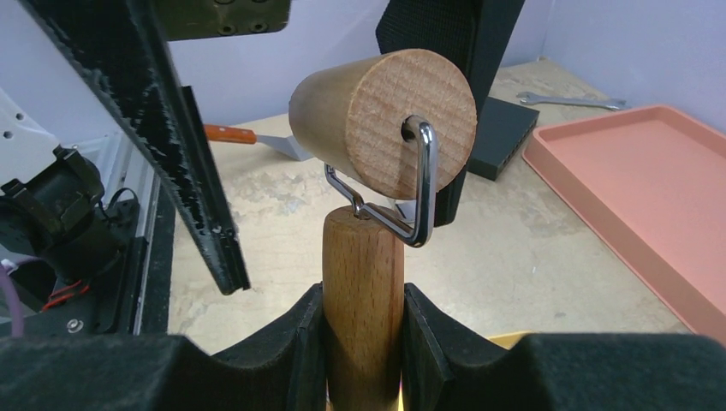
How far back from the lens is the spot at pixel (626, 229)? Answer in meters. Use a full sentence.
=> The spot at pixel (626, 229) lies at roughly 0.382 m from the camera.
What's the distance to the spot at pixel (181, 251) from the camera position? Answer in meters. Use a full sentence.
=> In this image, the depth of the spot at pixel (181, 251) is roughly 0.441 m.
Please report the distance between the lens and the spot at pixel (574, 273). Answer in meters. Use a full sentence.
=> The spot at pixel (574, 273) is at a depth of 0.386 m.
